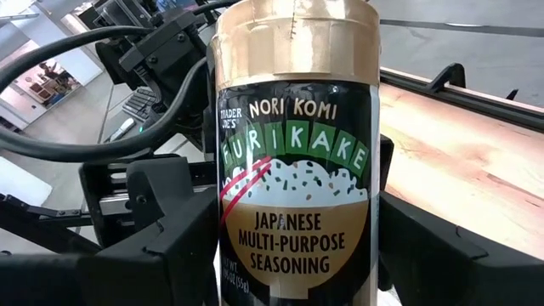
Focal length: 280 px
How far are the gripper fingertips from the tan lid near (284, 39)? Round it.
6cm
